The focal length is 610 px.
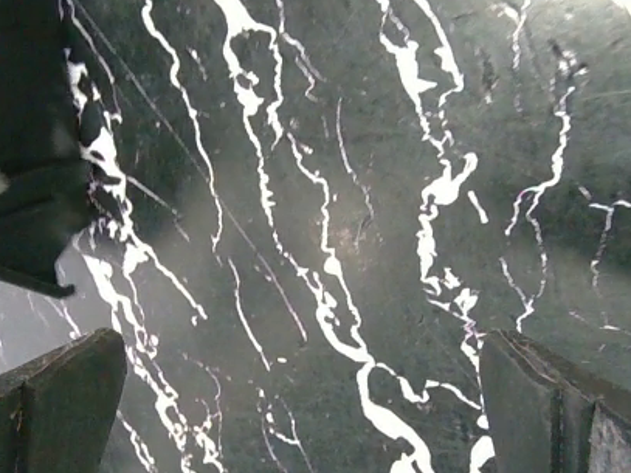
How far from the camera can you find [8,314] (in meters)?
0.38

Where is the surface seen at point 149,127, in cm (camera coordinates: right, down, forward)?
(-7.0, -4.5, 26.1)

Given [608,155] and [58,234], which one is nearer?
[608,155]

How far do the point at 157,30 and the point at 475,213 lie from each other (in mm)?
141

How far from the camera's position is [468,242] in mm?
202

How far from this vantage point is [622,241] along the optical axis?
0.578 feet

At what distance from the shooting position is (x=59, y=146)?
0.28 m

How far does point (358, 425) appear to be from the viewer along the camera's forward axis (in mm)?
257

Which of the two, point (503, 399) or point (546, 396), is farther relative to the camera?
point (503, 399)

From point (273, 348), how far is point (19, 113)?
0.14m

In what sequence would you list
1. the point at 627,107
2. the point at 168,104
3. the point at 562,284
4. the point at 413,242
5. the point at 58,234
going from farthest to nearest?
the point at 58,234 → the point at 168,104 → the point at 413,242 → the point at 562,284 → the point at 627,107

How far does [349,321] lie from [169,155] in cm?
10.3

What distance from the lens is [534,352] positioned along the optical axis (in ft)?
0.39

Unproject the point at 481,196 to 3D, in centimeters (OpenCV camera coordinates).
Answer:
(5.3, -1.3, 19.5)

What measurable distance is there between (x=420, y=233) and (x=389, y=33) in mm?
66

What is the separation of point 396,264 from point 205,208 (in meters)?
0.09

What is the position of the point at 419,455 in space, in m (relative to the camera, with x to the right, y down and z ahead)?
(0.043, 0.090, 0.244)

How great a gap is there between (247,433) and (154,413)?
0.07m

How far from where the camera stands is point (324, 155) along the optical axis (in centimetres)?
22.0

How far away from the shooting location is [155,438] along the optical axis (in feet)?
1.12

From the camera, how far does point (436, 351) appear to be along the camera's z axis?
22.3cm

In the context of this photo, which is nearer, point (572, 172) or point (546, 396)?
point (546, 396)

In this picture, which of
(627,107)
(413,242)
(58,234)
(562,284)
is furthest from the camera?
(58,234)
